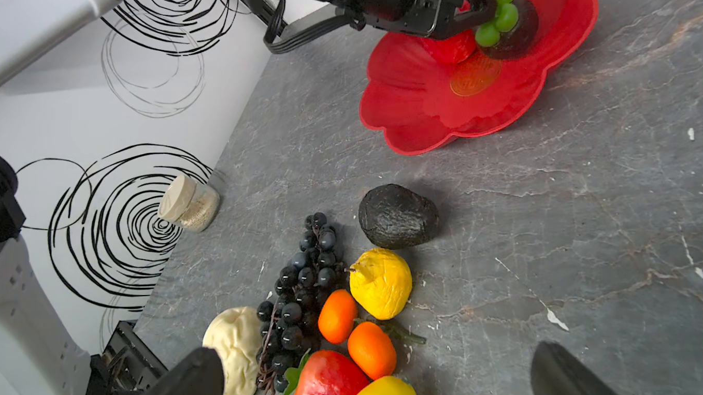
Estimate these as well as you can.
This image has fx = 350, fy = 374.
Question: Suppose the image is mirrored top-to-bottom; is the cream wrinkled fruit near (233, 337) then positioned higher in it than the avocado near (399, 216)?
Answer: yes

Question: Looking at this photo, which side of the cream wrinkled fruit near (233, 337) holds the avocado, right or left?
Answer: right

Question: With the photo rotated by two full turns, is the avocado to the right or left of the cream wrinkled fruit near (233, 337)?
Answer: right

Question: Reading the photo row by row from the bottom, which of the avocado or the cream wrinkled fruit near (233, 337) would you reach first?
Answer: the cream wrinkled fruit

